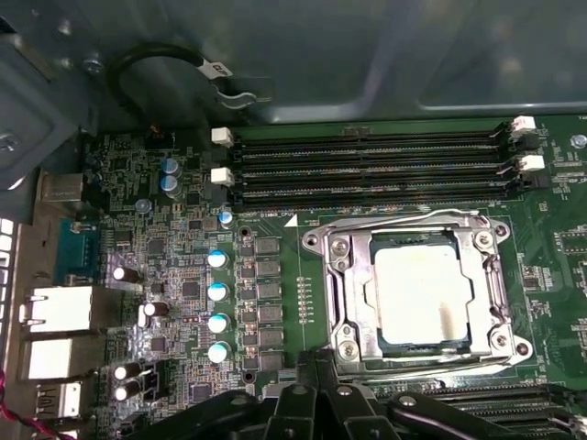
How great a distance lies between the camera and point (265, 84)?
0.166 metres

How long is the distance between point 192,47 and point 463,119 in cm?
14.2

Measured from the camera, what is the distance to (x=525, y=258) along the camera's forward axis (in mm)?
178

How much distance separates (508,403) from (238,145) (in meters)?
0.172

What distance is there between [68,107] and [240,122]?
0.081 meters

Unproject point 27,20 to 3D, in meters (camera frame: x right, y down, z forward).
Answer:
(-0.080, -0.062, 0.109)

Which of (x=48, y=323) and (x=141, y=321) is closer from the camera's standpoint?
(x=48, y=323)

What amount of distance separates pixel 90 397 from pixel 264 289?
88 millimetres

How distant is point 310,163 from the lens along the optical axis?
0.605 ft

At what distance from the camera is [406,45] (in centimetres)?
14.3

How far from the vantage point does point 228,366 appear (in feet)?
0.539

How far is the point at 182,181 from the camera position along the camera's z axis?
185 mm

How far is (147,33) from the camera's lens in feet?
0.427

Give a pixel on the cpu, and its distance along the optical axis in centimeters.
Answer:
(423, 295), 16.6 centimeters

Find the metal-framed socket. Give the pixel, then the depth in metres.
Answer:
(347, 302), 0.167 metres

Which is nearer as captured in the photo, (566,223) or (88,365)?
(88,365)

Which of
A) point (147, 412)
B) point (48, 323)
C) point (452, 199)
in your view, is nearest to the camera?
point (48, 323)

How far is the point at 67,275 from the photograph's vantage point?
165mm

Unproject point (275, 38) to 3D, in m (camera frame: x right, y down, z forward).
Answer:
(-0.006, -0.071, 0.138)
